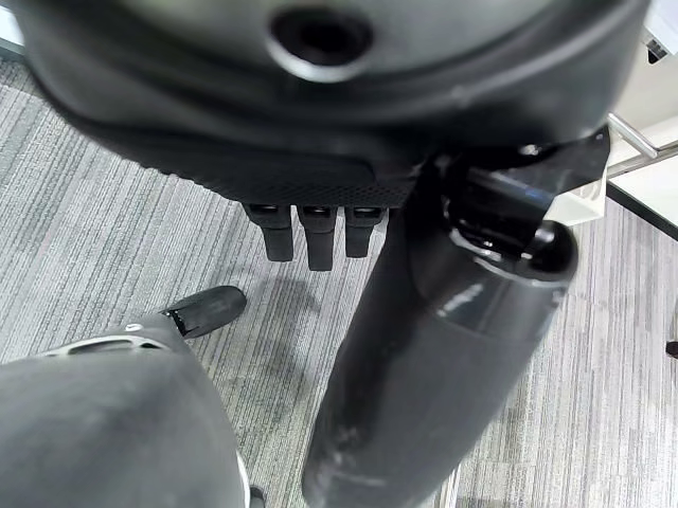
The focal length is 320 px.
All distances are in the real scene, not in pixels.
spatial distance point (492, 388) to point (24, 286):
0.685 m.
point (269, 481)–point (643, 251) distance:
1.382 m.
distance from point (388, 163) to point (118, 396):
0.204 m.
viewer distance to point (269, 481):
0.592 m.
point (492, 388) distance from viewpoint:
0.069 m.
